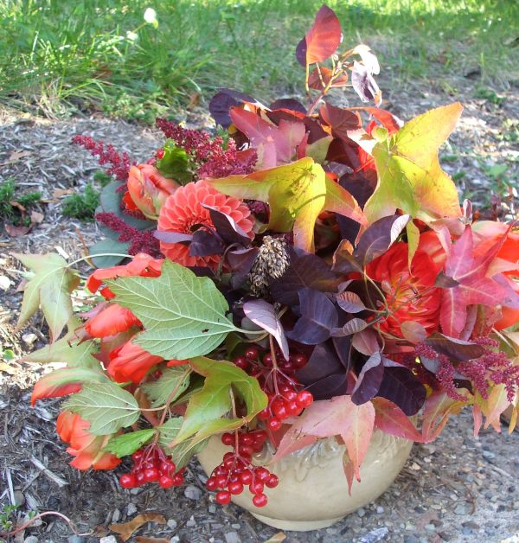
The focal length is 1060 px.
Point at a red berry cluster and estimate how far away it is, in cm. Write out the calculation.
Location: (277, 384)
Edges: (254, 347), (293, 416)
Span in pixels = √((293 - 254)² + (416 - 347)²) = 79 px
Physical span ≈ 6.2 cm
Distance from the camera = focal length · physical span / span in pixels = 1060 · 6.2 / 79 = 83.2 cm
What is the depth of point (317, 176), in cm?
79.6
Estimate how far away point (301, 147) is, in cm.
87.5
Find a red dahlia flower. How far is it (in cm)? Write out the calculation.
Location: (407, 288)
Edges: (396, 243), (427, 333)
Span in pixels = √((427 - 396)² + (333 - 243)²) = 95 px
Physical span ≈ 7.4 cm
Distance from the camera = focal length · physical span / span in pixels = 1060 · 7.4 / 95 = 82.6 cm
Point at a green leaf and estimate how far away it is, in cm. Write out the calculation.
Location: (292, 196)
Edges: (209, 179), (362, 212)
Span in pixels = √((362 - 209)² + (212 - 179)²) = 157 px
Physical span ≈ 11.9 cm
Distance from the camera = focal length · physical span / span in pixels = 1060 · 11.9 / 157 = 80.3 cm
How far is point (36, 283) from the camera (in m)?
0.886
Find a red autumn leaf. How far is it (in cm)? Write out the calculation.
Location: (467, 284)
Edges: (454, 336), (471, 230)
Span in pixels = √((471 - 454)² + (336 - 230)²) = 107 px
Physical span ≈ 8.2 cm
Distance from the camera = focal length · physical span / span in pixels = 1060 · 8.2 / 107 = 81.2 cm
